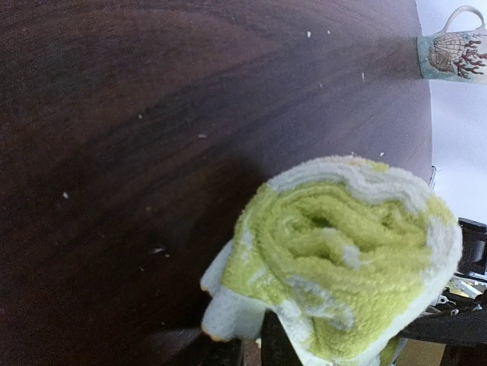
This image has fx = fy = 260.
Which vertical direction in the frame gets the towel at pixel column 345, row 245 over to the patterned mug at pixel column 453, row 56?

up

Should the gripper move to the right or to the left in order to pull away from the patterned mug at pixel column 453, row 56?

left

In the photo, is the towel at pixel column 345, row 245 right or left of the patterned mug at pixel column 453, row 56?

left

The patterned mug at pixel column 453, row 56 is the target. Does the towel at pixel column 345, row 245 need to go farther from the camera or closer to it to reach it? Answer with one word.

farther

